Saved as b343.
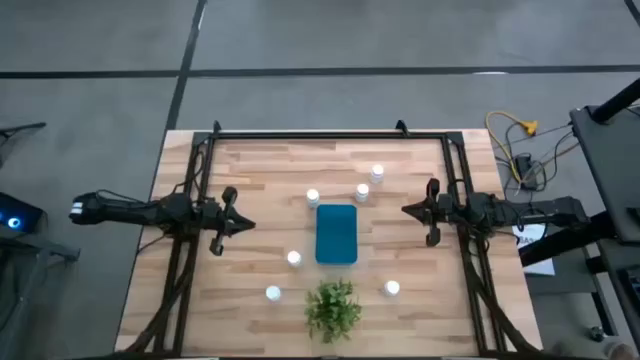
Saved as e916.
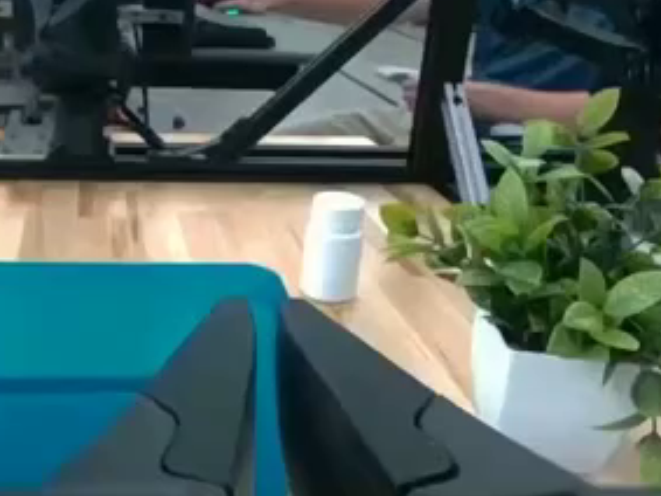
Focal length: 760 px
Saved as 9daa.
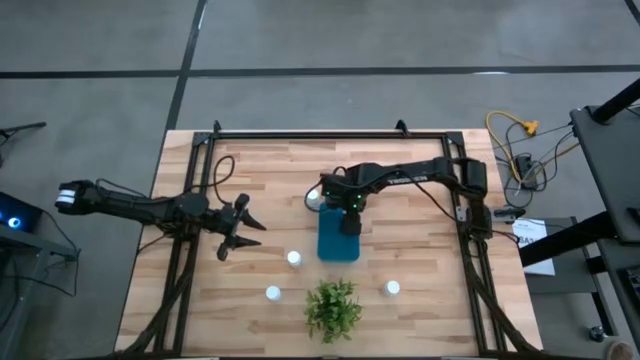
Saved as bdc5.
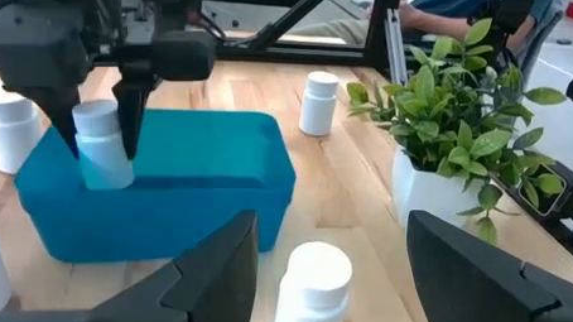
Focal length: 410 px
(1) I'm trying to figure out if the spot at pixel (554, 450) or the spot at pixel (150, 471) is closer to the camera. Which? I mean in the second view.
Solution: the spot at pixel (150, 471)
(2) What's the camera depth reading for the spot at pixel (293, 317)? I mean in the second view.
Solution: about 10.0 centimetres
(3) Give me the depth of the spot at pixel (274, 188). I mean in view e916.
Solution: about 61.0 centimetres
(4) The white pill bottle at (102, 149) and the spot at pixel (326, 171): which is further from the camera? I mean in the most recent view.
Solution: the spot at pixel (326, 171)
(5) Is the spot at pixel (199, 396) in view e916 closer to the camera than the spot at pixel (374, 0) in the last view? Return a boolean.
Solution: true
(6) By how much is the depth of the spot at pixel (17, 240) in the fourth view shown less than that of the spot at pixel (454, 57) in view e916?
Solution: 43.8 centimetres
